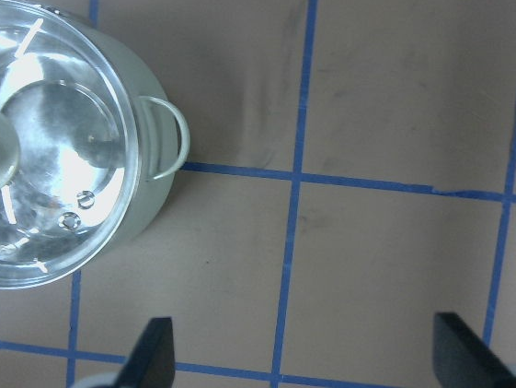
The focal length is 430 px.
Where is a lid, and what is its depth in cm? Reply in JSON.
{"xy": [43, 219], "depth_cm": 43.1}
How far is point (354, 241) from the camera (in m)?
0.48
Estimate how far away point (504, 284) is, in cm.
48.3
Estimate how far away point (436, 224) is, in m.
0.48
